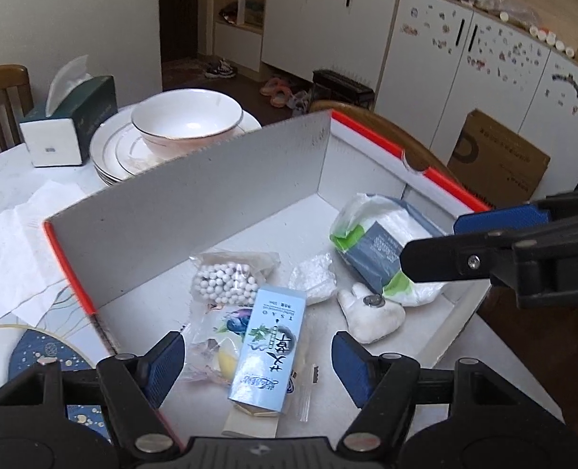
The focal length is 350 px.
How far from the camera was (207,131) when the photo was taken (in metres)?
0.377

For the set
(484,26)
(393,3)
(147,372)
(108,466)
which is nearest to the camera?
(108,466)

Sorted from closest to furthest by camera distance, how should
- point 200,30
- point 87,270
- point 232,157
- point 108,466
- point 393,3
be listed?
point 108,466
point 87,270
point 232,157
point 393,3
point 200,30

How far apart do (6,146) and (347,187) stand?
3.533 ft

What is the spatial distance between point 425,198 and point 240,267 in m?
0.174

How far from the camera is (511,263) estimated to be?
0.099 meters

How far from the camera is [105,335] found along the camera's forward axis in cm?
15.2

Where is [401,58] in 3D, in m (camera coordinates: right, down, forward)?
(0.617, -0.945, 1.673)

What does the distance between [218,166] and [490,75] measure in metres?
1.656

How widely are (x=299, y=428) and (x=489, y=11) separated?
1.935m

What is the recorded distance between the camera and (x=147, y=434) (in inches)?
2.28

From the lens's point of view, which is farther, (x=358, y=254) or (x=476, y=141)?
(x=476, y=141)

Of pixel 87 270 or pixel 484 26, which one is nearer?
pixel 87 270

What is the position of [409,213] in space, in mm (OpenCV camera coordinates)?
(98, -18, 279)

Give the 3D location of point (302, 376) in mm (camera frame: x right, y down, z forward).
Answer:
(12, 105, 249)

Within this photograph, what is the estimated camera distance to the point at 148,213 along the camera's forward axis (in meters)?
0.250

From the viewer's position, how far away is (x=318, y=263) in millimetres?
287

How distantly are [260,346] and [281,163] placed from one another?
192 mm

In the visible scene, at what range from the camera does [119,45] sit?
0.985m

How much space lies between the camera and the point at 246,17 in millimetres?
2383

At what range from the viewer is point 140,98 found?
3.854 ft

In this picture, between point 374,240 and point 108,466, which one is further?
point 374,240

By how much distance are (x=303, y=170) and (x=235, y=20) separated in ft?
8.869
